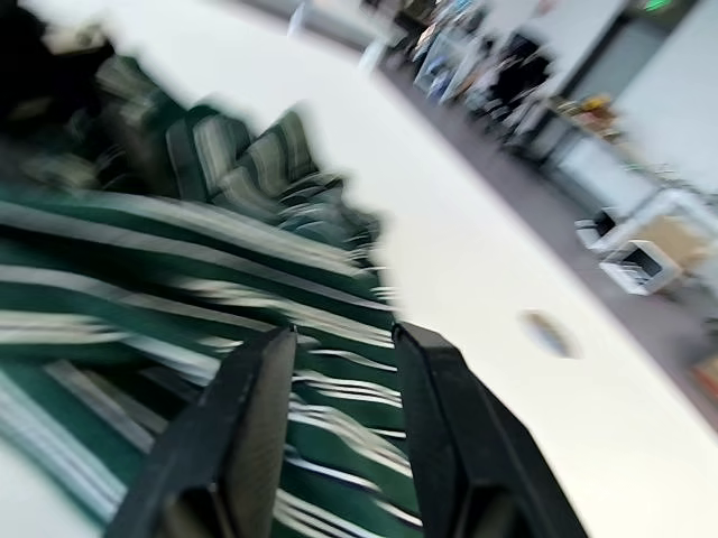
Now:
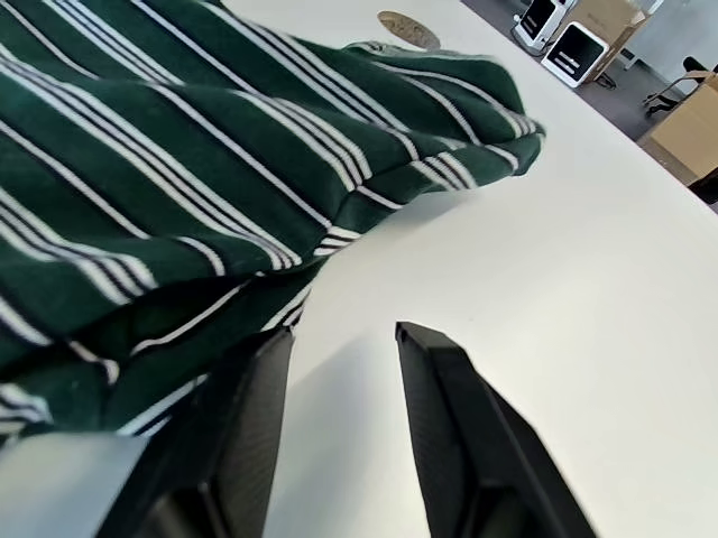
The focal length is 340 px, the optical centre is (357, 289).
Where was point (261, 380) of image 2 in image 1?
on the gripper
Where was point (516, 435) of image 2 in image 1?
on the gripper
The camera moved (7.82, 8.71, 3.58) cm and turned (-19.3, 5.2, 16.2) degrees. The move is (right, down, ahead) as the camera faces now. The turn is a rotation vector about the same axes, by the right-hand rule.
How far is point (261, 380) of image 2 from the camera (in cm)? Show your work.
Same point in image 1: it moves with the camera, so can't triangulate
Estimated depth ≈ 7.3 cm
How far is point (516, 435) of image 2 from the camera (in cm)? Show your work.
Same point in image 1: it moves with the camera, so can't triangulate
Estimated depth ≈ 6.1 cm
